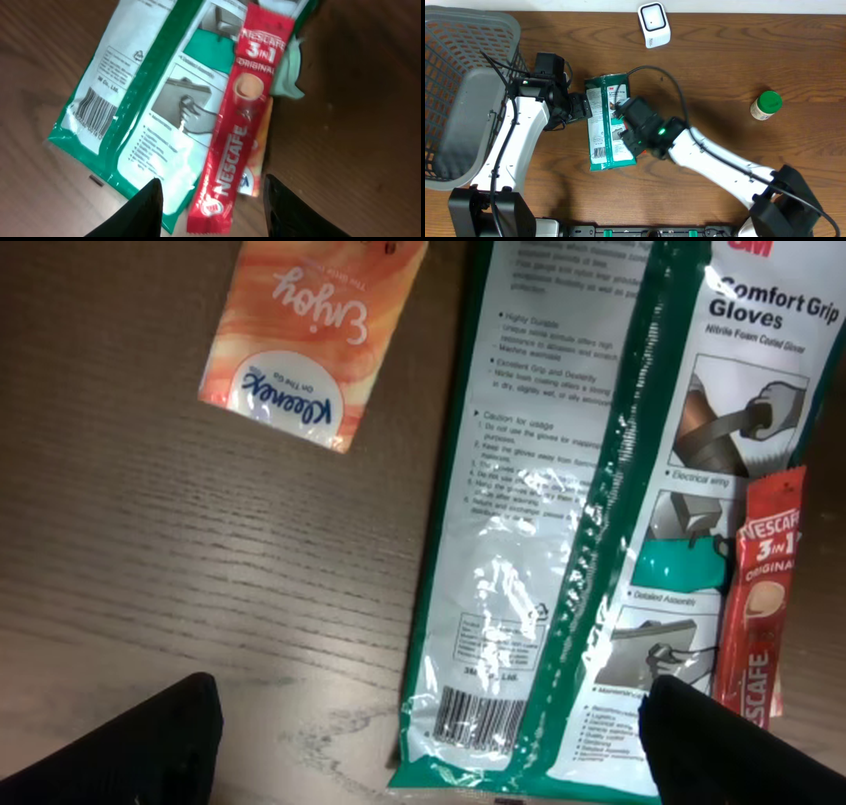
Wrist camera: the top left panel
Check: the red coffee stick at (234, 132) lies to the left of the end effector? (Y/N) N
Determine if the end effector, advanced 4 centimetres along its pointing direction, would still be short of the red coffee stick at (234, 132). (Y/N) Y
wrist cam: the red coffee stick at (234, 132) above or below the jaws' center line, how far On the wrist cam picture, the red coffee stick at (234, 132) is away from where the fingers aim, vertically, by 0.5 centimetres up.
